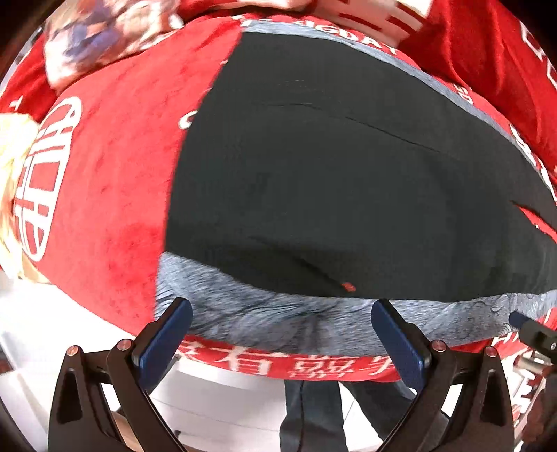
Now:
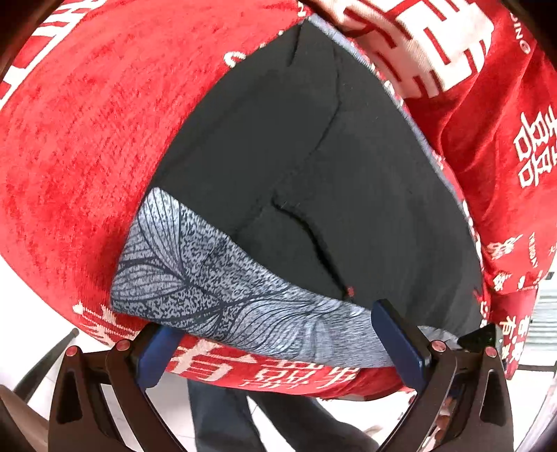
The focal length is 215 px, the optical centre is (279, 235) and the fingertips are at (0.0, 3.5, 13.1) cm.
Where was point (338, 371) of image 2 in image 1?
[382, 358]
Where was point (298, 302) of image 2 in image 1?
[287, 306]
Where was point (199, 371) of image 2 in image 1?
[248, 367]
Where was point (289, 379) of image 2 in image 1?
[331, 369]
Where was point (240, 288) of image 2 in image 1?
[236, 302]
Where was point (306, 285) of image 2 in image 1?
[293, 291]
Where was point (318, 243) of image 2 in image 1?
[292, 254]
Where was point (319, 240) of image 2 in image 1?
[292, 252]
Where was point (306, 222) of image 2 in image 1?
[270, 243]
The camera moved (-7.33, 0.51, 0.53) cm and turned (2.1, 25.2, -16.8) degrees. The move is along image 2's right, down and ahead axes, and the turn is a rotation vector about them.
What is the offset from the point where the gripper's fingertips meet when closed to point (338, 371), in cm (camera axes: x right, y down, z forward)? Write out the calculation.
Same point in image 1: (382, 358)
Lens distortion: large, but it has little effect on this depth
With the camera's turn undone = (382, 358) rotated by (-2.1, -25.2, 16.8) degrees = (245, 370)
Disparity in x = 245 - 338 = -93 px
Pixels from centre = 245 - 279 = -34 px
Depth = (focal length × move right - pixels from centre × move ahead) / disparity = (215 × (-7.33) - (-34) × 0.53) / (-93) = (-1575.95 - (-18.02)) / (-93) = -1557.93 / (-93) = 16.8 cm
Right of the camera ≈ 5.5 cm
Down from the camera ≈ 12.9 cm
From the fingertips = (right, down, depth) - fingertips = (5.5, 12.9, 16.8) - (0.0, 3.5, 13.1) = (5.5, 9.4, 3.7) cm
Between the fingers? no
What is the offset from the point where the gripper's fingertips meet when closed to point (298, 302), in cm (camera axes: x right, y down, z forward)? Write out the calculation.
Same point in image 1: (287, 306)
Lens distortion: small
With the camera's turn undone = (287, 306) rotated by (-2.1, -25.2, 16.8) degrees = (162, 307)
Disparity in x = 162 - 298 = -136 px
Pixels from centre = 162 - 279 = -117 px
Depth = (focal length × move right - pixels from centre × move ahead) / disparity = (215 × (-7.33) - (-117) × 0.53) / (-136) = (-1575.95 - (-62.01)) / (-136) = -1513.94 / (-136) = 11.1 cm
Right of the camera ≈ 1.0 cm
Down from the camera ≈ 3.7 cm
From the fingertips = (right, down, depth) - fingertips = (1.0, 3.7, 11.1) - (0.0, 3.5, 13.1) = (1.0, 0.2, -2.0) cm
Between the fingers? yes
